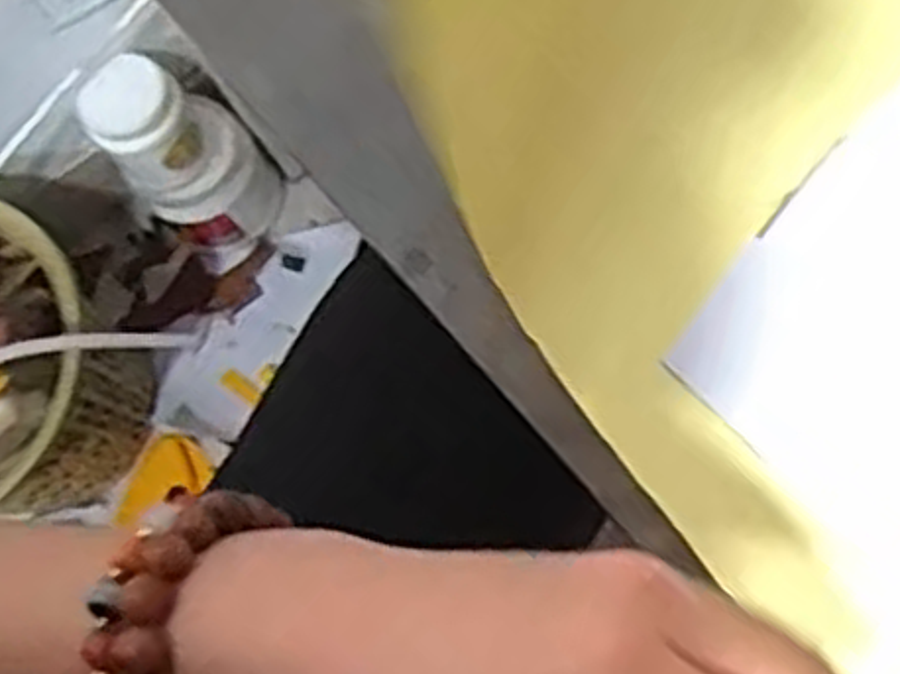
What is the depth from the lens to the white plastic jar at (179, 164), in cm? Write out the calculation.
Edge pixels: (97, 69), (267, 239)
Actual size across the view ≈ 21.3 cm
Apparent size = √((267 − 97)² + (239 − 69)²) = 240 px
Focal length ≈ 1230 px
Distance from the camera = focal length × actual size / apparent size = 1230 × 21.3 / 240 = 109.2 cm
